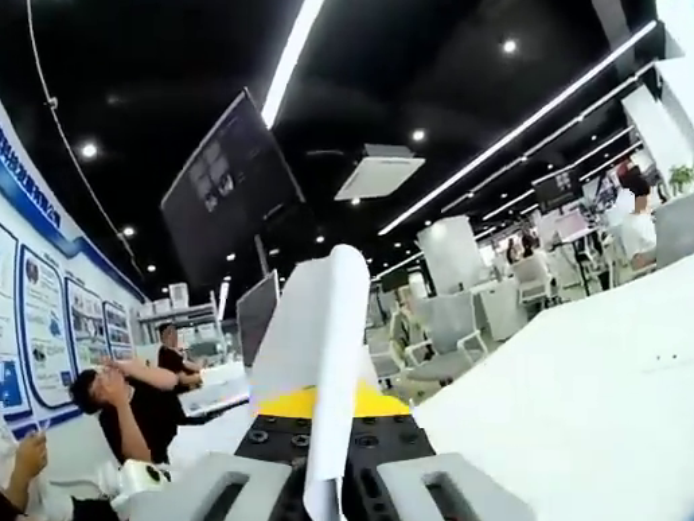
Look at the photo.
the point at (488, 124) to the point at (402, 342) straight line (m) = 3.11
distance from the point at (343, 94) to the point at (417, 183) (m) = 2.48
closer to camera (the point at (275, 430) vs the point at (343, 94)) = point at (275, 430)
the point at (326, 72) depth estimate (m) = 2.04
